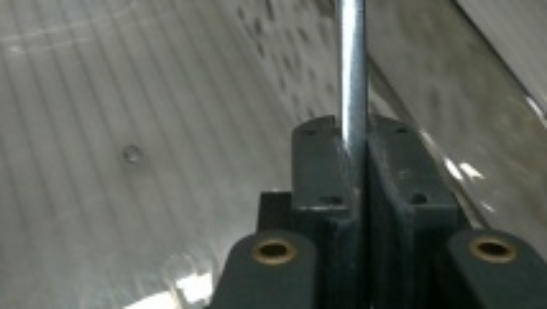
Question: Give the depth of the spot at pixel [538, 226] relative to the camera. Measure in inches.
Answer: About 7.9 inches from the camera.

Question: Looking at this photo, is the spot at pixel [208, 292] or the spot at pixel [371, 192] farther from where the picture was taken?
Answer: The spot at pixel [208, 292] is further.

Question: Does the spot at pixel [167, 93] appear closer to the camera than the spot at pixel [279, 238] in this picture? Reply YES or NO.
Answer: NO.

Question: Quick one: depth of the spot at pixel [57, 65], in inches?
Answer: About 9.9 inches from the camera.

